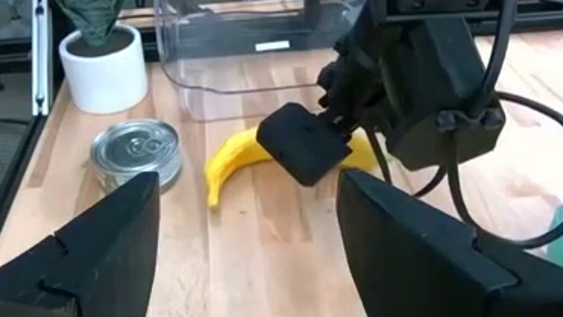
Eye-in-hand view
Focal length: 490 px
Is point 254,34 farther from the camera than point 545,29? no
In the actual world, point 545,29 is how far from point 126,49? Round it. Write numbers in words. fifty-six centimetres
Which is closer to where the photo was taken from, point 126,49 or point 150,235? point 150,235
Find out if point 528,147 is farther than 20 centimetres from the camera yes
Could you estimate how far point 325,152 is from the camera? Round it. Write numbers in words. thirty-seven centimetres
Need depth of point 199,240 from the camera. Round it. Write numbers in words. forty-two centimetres
